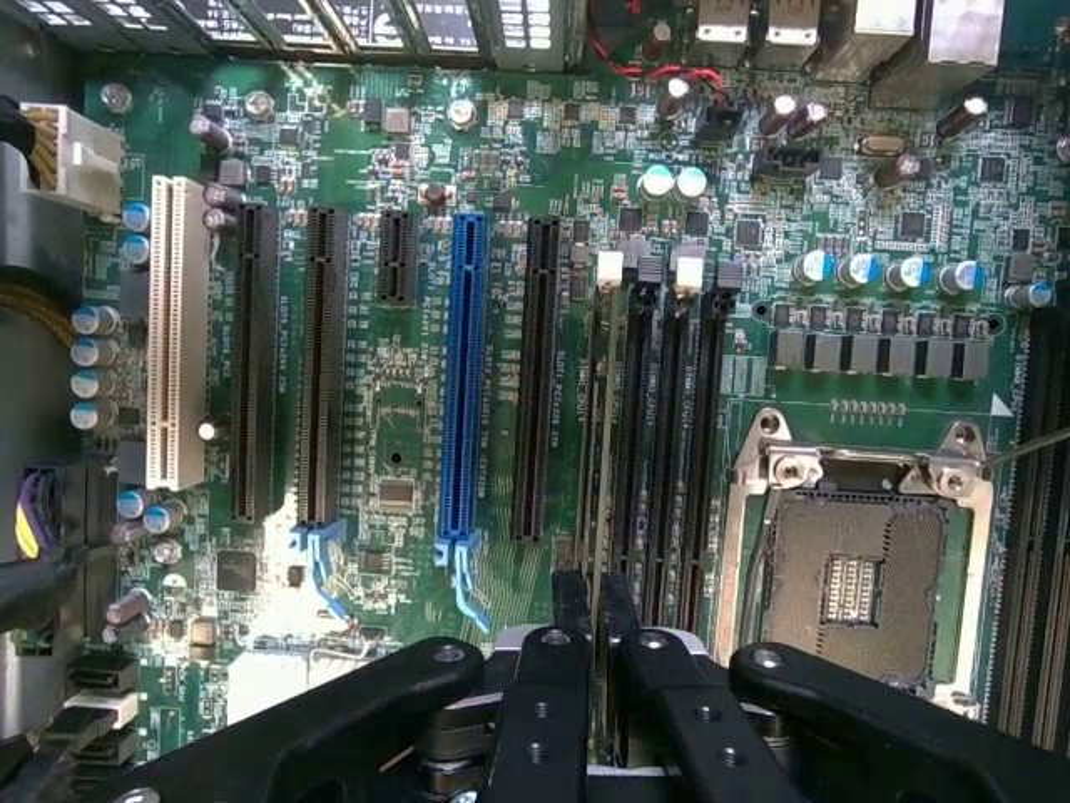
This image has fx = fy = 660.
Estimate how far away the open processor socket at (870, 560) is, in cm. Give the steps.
Physical span ≈ 7.7 cm
Edge pixels: (722, 550), (985, 569)
Span in the image = √((985 - 722)² + (569 - 550)²) = 264 px
Distance = focal length × physical span / span in the image = 660 × 7.7 / 264 = 19.2 cm
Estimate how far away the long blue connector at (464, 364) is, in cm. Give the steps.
Physical span ≈ 9.1 cm
Edge pixels: (455, 542), (472, 212)
Span in the image = √((472 - 455)² + (542 - 212)²) = 330 px
Distance = focal length × physical span / span in the image = 660 × 9.1 / 330 = 18.2 cm
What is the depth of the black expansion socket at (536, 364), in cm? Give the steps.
Physical span ≈ 8.9 cm
Edge pixels: (526, 539), (545, 219)
Span in the image = √((545 - 526)² + (539 - 219)²) = 321 px
Distance = focal length × physical span / span in the image = 660 × 8.9 / 321 = 18.3 cm
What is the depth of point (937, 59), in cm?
15.3
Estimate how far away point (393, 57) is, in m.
0.183
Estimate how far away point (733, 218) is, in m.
0.185
